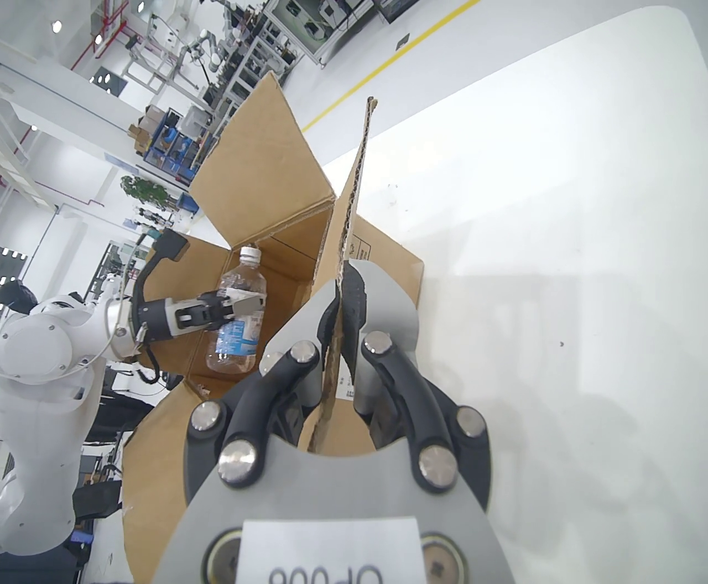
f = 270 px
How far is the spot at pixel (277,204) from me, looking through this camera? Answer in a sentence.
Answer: The camera is 32.8 cm from the spot at pixel (277,204).
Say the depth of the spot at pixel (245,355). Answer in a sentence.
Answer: Its depth is about 36.4 cm.
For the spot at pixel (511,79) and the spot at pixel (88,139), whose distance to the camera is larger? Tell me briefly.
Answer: Looks like the spot at pixel (88,139).
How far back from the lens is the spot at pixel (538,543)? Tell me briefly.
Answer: Somewhere near 17.4 cm.
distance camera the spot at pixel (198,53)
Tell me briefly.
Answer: 419.6 cm or so.
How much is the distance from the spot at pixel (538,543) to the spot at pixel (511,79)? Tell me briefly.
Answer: Somewhere around 50.6 cm.
